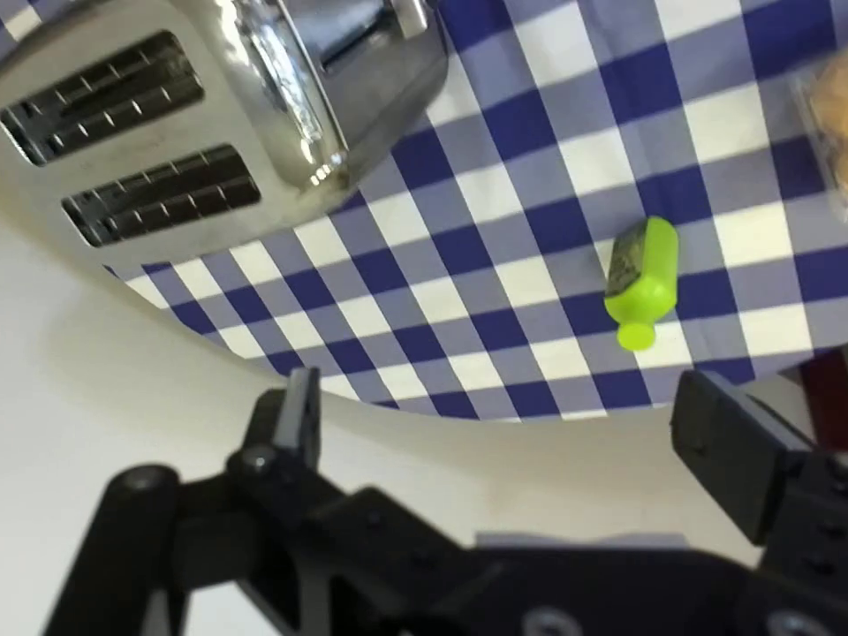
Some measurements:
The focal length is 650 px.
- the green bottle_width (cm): 4.4
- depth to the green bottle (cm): 41.0
